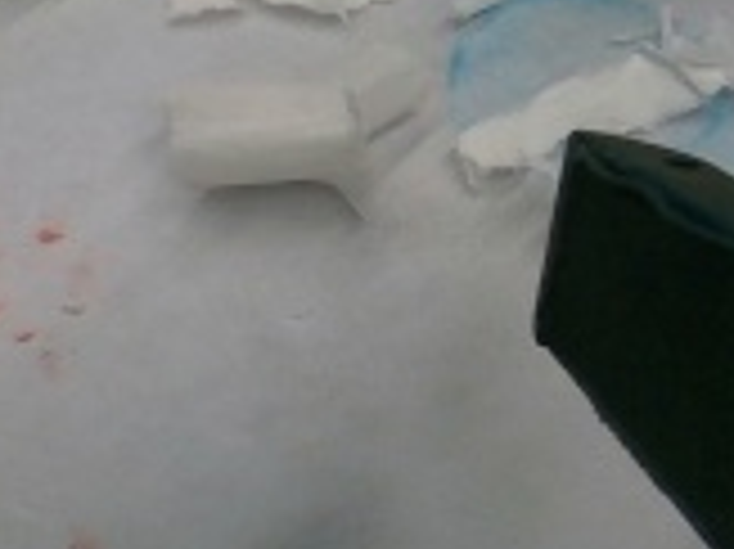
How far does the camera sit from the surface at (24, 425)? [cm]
Roughly 14.8 cm from the viewpoint.
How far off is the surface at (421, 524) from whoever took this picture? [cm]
Its depth is about 13.9 cm.
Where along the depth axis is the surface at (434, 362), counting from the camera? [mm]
The camera is 154 mm from the surface at (434, 362).
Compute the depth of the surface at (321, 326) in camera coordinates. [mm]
Somewhere near 157 mm.
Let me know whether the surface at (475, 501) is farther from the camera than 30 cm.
nope
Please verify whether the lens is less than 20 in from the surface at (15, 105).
yep
